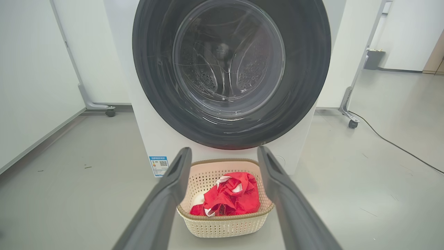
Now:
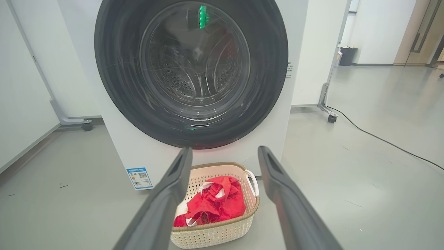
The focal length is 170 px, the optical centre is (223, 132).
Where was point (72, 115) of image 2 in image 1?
[98, 101]
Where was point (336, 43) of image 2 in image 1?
[365, 46]
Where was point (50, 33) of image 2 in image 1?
[83, 20]
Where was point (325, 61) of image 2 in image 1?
[351, 65]
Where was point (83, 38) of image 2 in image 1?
[121, 29]
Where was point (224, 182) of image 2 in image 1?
[243, 178]
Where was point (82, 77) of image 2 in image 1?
[109, 65]
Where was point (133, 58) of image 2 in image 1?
[166, 51]
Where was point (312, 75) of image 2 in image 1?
[336, 77]
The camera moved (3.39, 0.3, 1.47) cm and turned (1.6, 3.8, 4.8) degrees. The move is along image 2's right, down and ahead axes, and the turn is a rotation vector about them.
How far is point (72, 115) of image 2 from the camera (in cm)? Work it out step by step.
In image 1: (98, 101)
Lens distortion: too large to triangulate
Estimated depth ≈ 106.2 cm
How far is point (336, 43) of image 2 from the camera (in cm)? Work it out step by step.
In image 1: (365, 46)
Lens distortion: too large to triangulate
Estimated depth ≈ 105.4 cm
